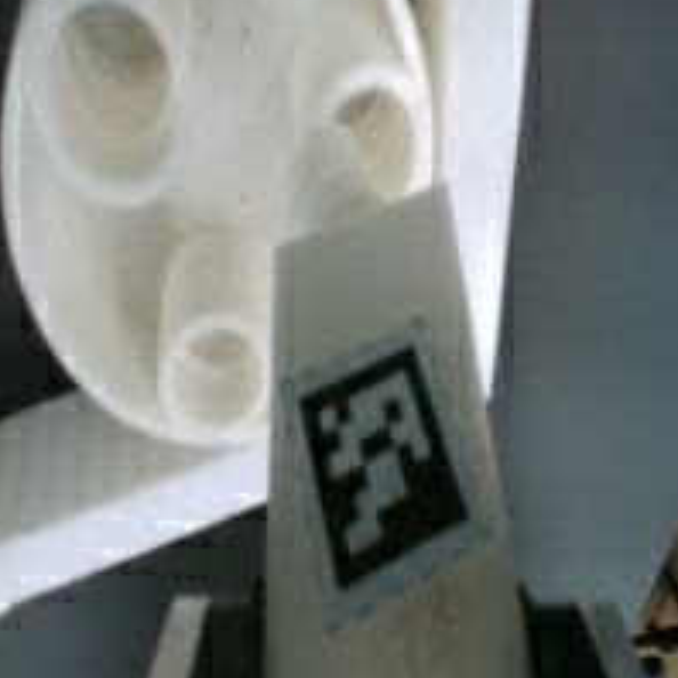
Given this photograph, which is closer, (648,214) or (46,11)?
(46,11)

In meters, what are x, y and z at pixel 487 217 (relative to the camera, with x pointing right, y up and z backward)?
(0.042, 0.019, -0.151)

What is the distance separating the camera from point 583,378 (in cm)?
24.7

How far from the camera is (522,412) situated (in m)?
0.250

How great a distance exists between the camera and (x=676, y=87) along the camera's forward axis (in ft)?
0.595

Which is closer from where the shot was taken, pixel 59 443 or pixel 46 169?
pixel 46 169

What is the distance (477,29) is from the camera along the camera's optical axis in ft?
0.408

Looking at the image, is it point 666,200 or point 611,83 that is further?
point 666,200

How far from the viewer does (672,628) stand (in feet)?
7.206

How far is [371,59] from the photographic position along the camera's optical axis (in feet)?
0.408

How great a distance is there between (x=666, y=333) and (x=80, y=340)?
239mm

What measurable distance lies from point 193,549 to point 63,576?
0.227 feet

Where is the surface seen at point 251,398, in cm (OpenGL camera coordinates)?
(-2.7, -1.1, -17.1)

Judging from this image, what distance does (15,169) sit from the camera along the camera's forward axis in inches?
4.65

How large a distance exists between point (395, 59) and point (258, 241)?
0.057m

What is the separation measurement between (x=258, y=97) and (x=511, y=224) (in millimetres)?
99

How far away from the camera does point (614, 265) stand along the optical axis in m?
0.216

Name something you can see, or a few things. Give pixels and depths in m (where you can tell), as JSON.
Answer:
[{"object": "held leg", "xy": [385, 436]}, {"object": "seat disc", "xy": [207, 179], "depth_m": 0.153}]
